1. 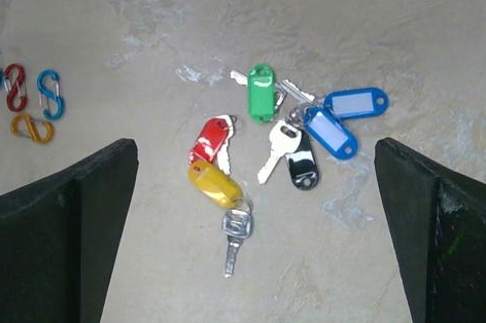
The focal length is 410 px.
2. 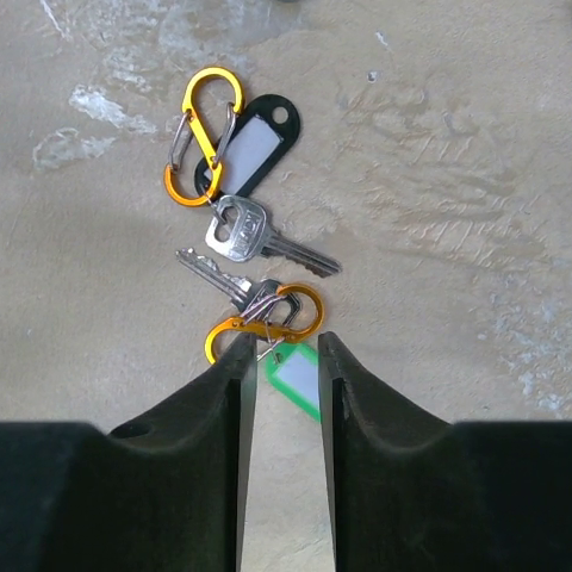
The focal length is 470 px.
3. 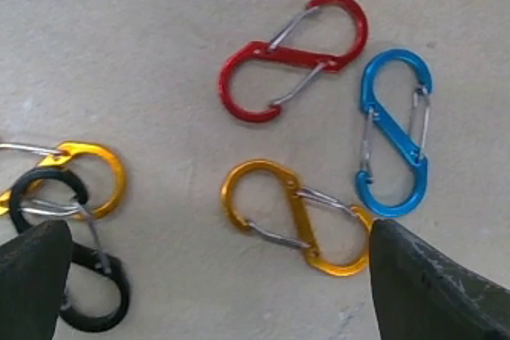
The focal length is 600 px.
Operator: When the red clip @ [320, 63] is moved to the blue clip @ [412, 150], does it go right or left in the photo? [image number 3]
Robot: right
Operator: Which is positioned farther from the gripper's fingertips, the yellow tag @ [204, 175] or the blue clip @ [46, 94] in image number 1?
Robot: blue clip
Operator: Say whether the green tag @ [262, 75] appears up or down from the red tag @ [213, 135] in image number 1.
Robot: up
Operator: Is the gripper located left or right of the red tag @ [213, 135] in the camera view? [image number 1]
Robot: right
